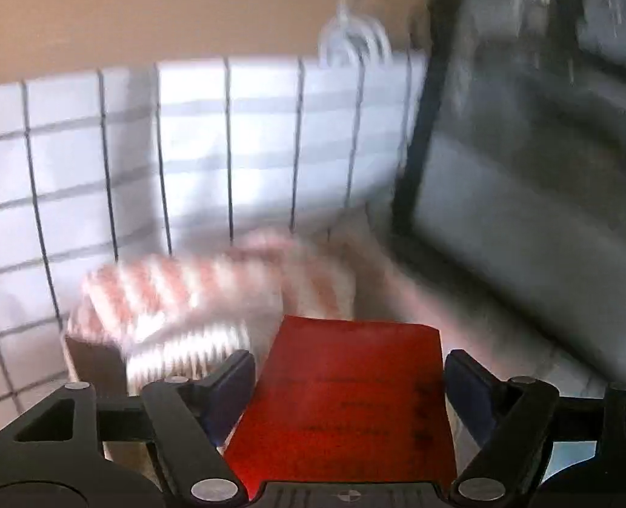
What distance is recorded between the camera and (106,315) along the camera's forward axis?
0.21m

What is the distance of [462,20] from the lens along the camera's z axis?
0.27m

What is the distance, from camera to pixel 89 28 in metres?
0.21

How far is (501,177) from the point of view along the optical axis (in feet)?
0.95

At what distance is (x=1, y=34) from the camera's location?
0.18m

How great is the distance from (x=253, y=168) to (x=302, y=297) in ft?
0.42

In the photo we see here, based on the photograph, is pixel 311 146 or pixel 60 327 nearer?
pixel 60 327

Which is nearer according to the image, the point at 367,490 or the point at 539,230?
the point at 367,490

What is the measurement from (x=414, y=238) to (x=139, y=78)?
0.813 ft

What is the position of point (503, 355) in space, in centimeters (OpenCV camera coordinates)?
(13.7, 7.4, 30.0)

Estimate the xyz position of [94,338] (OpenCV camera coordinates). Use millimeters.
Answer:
(-114, 44, 212)

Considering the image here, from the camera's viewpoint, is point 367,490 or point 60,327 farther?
point 60,327

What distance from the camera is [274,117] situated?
0.28m

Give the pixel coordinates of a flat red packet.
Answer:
(346, 418)

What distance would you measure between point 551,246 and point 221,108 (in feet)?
0.77

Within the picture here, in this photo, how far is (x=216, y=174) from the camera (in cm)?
29.7

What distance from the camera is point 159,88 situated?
0.26 m

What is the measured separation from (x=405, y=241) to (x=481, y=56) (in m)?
0.17
